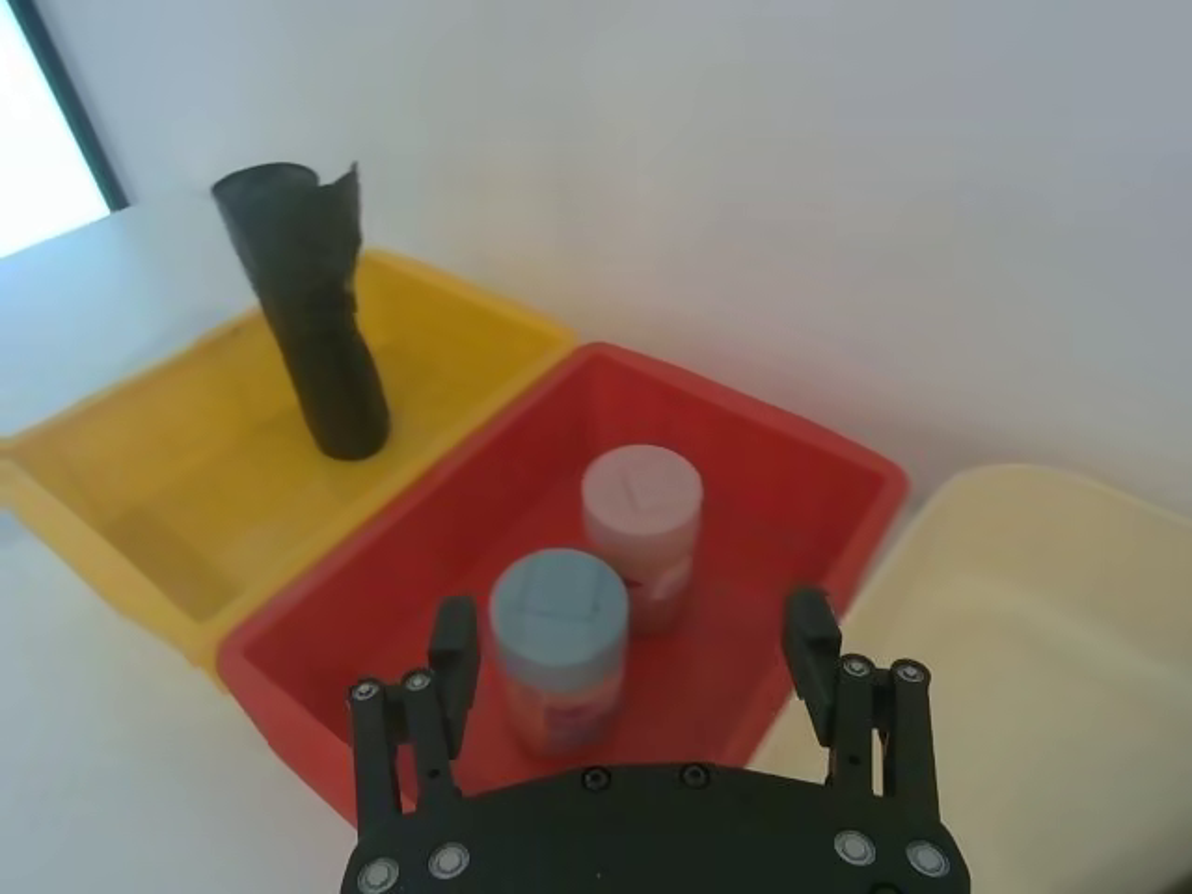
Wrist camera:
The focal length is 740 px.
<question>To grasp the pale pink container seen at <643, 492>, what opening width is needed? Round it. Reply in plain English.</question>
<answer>I'd put it at 5cm.</answer>
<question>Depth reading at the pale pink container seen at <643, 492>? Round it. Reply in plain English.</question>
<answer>Close to 31cm.</answer>
